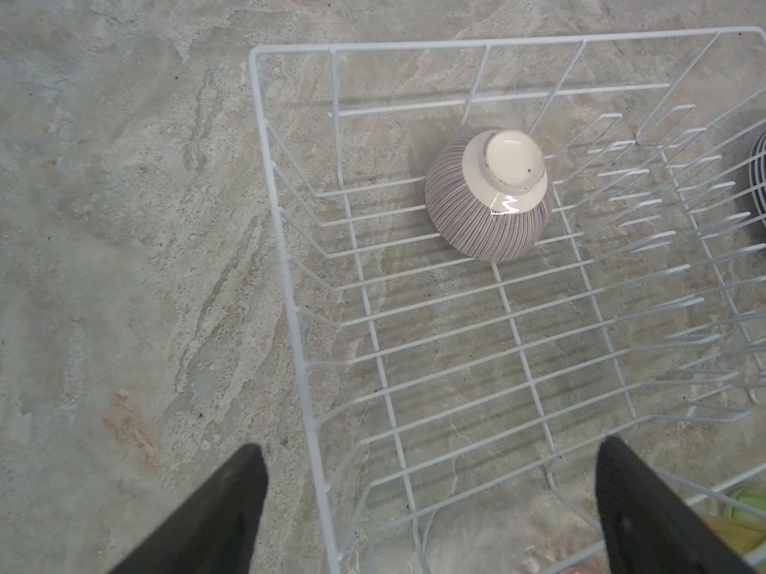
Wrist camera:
[request] which direction does the pink-striped ribbed bowl at (491, 227) need to be dragged to reach the dish rack at (651, 332), right or left?
[reply] right
[request] Image-space vertical direction of the dish rack at (651, 332) relative to the pink-striped ribbed bowl at (491, 227): up or down?
[reply] down
